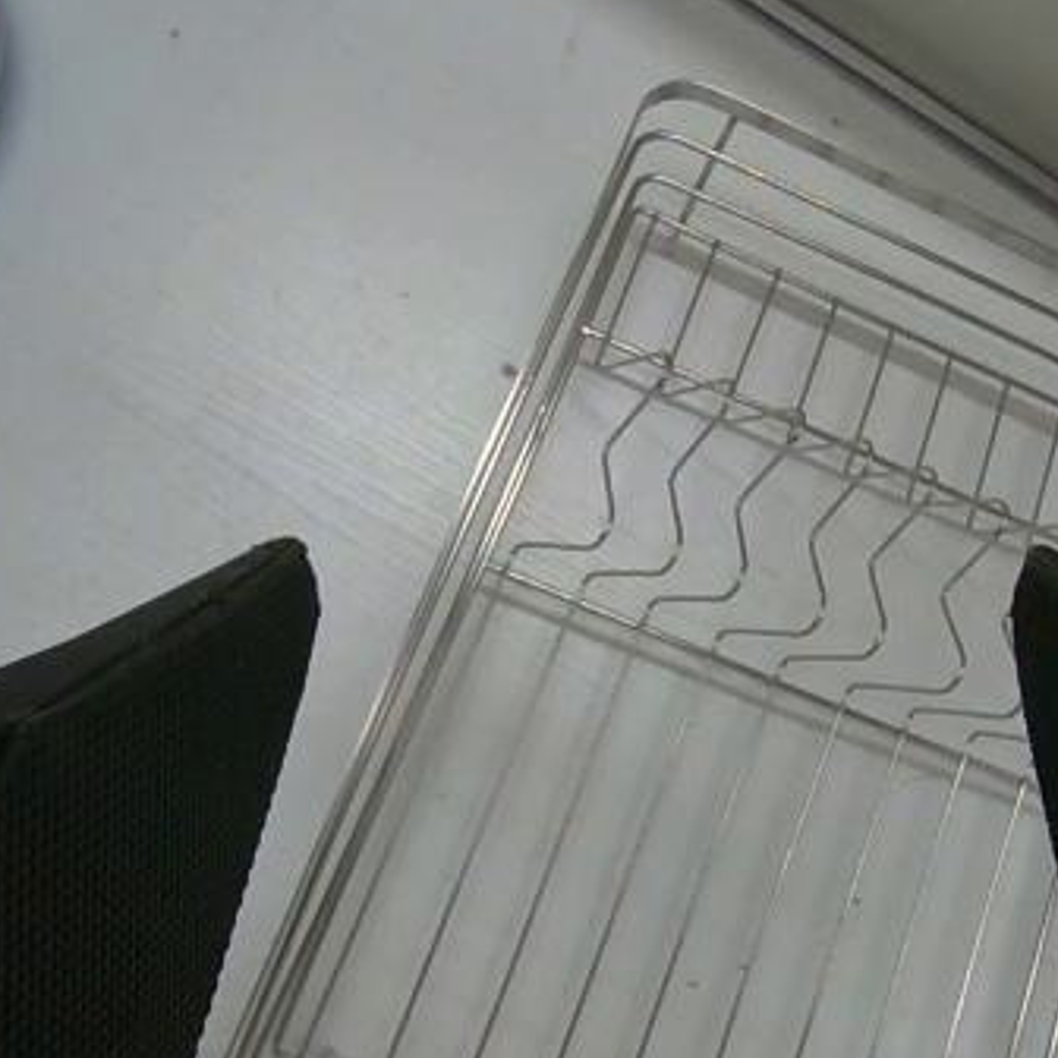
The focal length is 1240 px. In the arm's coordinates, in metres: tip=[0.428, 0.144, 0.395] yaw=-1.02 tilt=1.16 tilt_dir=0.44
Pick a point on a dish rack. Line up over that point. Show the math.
Dish rack: at (681, 886)
Where the gripper would land: (477, 704)
Gap right in the picture ≈ 0.086 m
Gap up in the picture ≈ -0.072 m
Picture right, in the arm's axes = (cos(yaw), sin(yaw)) = (cos(-1.02), sin(-1.02)) = (0.523, -0.852)
Picture up, in the arm's axes = (-sin(yaw), cos(yaw)) = (0.852, 0.523)
Move = gap right · picture right + gap up · picture up = 0.086 · (0.523, -0.852) + (-0.072) · (0.852, 0.523) = (-0.016, -0.111) m
New position = tip + move = (0.428, 0.144) + (-0.016, -0.111) = (0.412, 0.033) m
Length of the move = √((-0.016)² + (-0.111)²) = 0.112 m
Lined up before moving (within 0.02 m)? 0.112 ≥ 0.02, so no
